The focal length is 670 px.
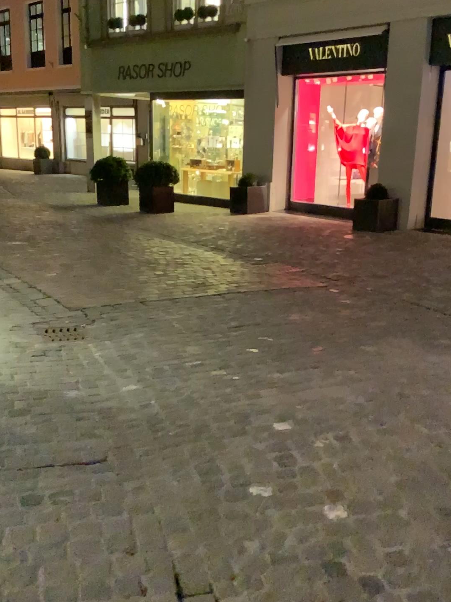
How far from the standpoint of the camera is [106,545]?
219 cm

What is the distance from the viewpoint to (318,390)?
3547mm

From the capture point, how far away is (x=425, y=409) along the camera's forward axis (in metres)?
3.31

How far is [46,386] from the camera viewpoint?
353 cm

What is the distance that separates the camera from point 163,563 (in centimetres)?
211

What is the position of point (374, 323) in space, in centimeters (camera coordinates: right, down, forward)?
(110, 17, 487)

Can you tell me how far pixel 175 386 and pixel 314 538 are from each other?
1507 millimetres

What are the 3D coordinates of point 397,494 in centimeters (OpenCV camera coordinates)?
(65, 73, 249)

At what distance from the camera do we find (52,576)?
2022mm

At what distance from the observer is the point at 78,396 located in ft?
11.2

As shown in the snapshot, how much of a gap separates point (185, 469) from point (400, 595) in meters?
1.04

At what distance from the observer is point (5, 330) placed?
452 cm

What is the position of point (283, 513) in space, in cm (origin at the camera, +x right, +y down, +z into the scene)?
(21, 76, 239)

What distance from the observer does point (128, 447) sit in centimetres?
289
